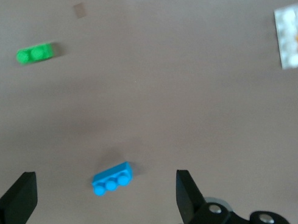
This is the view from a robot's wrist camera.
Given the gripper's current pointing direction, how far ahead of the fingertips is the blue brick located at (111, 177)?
0.387 m
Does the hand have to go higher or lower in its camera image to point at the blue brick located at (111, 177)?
down
